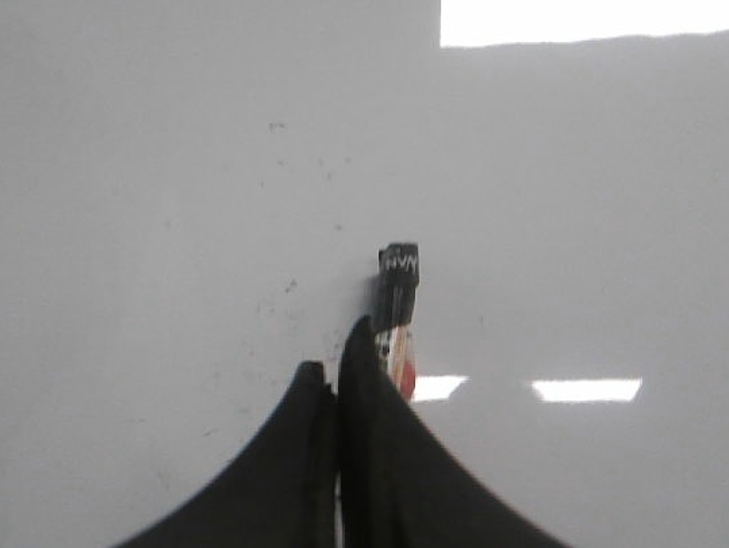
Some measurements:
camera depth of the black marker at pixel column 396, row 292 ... 0.329 meters.
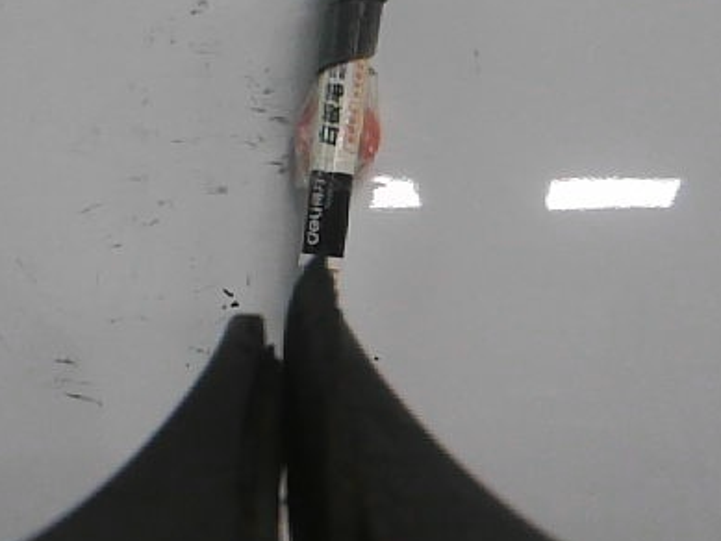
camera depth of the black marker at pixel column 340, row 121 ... 0.301 meters.
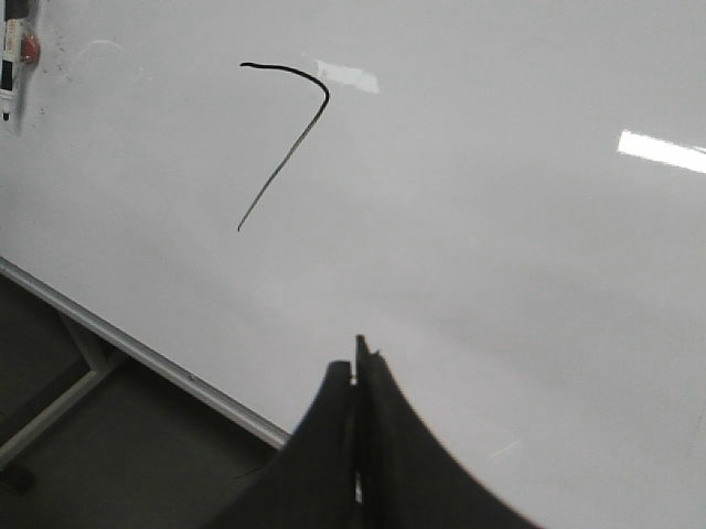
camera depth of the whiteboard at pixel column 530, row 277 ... 0.343 meters.
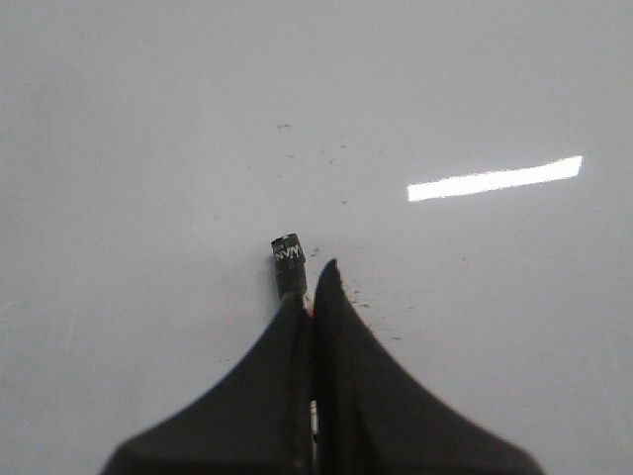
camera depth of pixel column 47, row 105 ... 0.367 meters.
